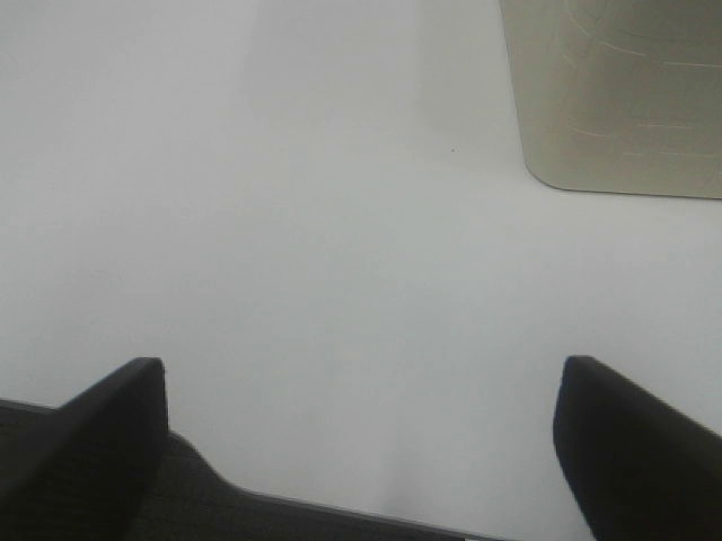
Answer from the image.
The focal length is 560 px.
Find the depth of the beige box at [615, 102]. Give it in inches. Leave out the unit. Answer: 13.8
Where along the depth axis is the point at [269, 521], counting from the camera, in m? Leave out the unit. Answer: 0.304
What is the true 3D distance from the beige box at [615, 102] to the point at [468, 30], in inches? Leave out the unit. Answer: 9.2
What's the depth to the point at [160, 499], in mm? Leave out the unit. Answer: 309
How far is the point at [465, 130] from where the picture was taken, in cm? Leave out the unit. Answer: 47.0
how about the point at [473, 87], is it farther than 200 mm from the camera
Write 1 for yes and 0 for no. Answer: 1
